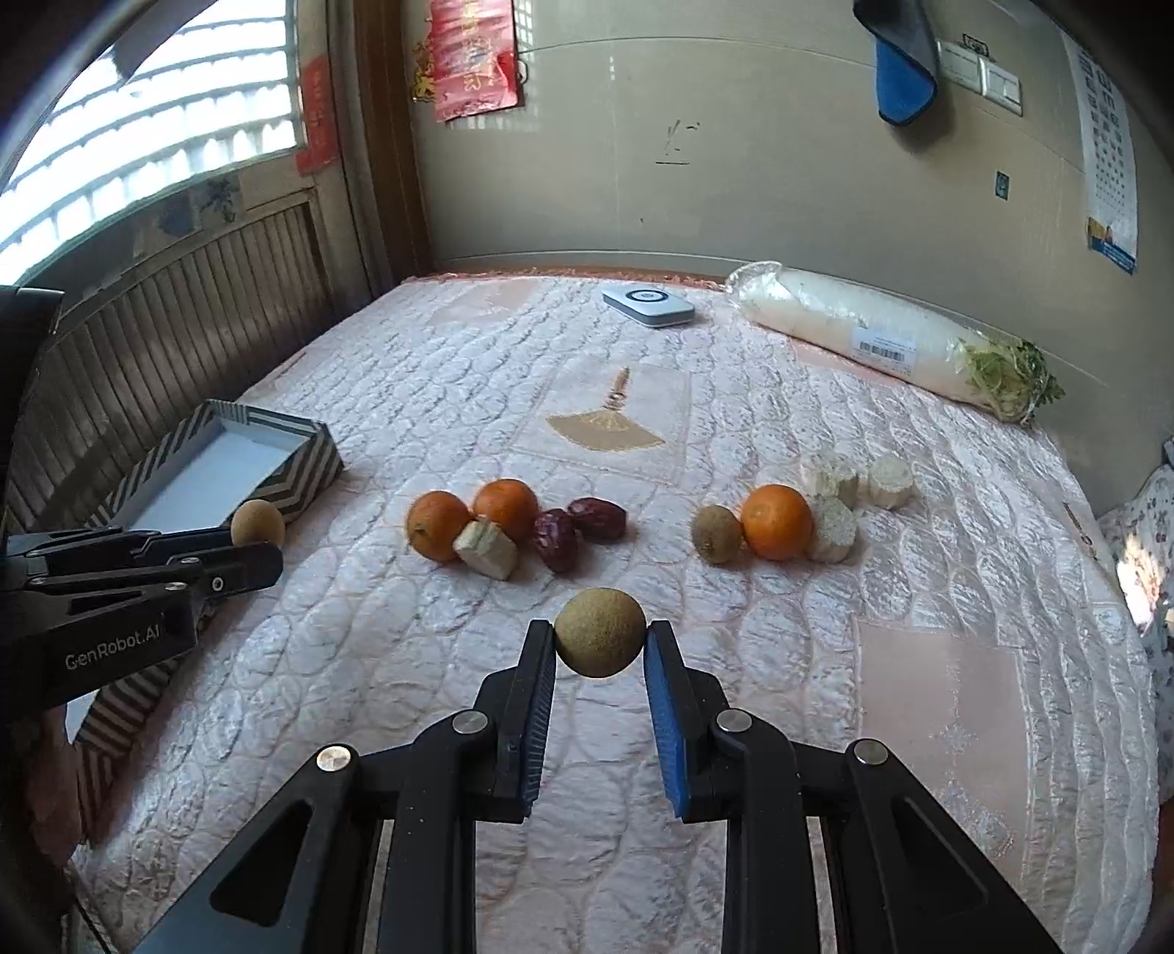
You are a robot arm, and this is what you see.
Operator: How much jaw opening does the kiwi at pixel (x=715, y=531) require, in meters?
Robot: 0.023 m
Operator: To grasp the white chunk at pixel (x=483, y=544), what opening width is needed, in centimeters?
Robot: 2.8 cm
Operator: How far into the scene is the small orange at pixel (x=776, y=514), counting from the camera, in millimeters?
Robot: 185 mm
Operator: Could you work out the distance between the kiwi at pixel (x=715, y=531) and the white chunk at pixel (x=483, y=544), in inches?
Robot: 3.9 in
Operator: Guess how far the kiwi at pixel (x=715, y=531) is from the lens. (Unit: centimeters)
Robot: 19.3 cm
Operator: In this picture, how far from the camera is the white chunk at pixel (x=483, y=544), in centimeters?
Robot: 18.6 cm
